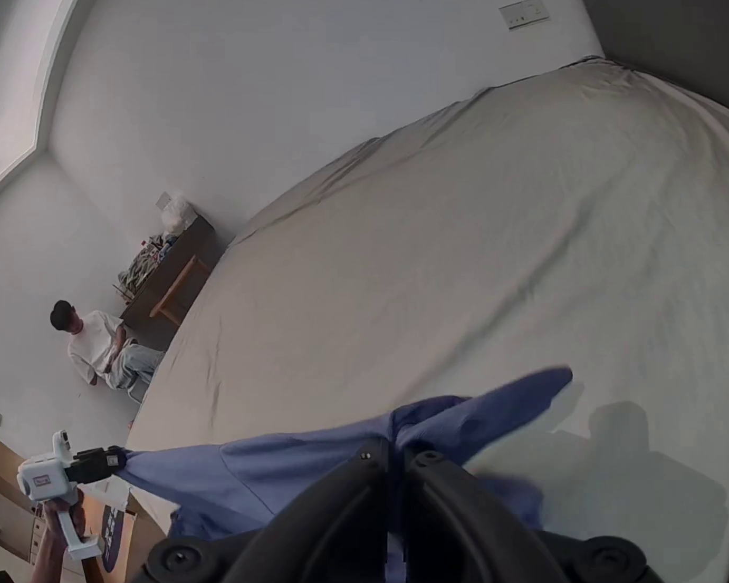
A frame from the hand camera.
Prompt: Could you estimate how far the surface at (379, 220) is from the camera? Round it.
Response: 65 cm

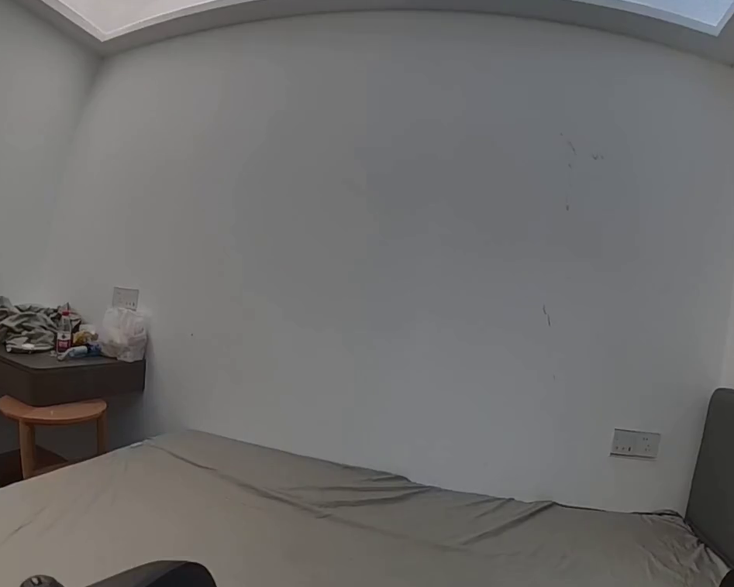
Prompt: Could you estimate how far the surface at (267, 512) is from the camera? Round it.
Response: 108 cm

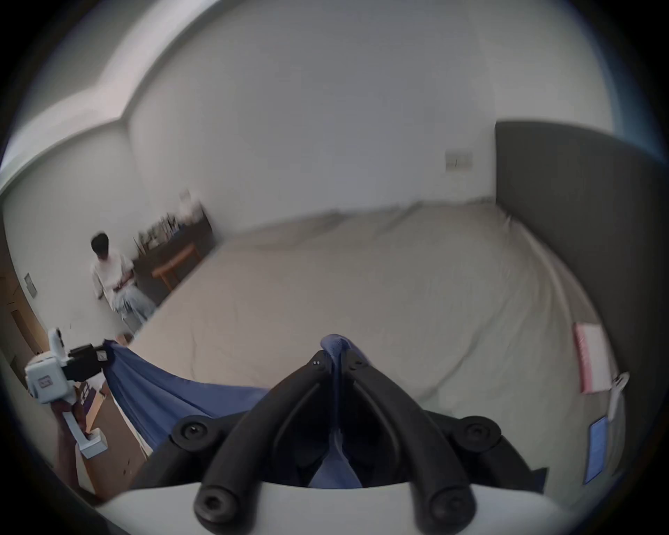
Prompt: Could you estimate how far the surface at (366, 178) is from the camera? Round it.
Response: 110 cm

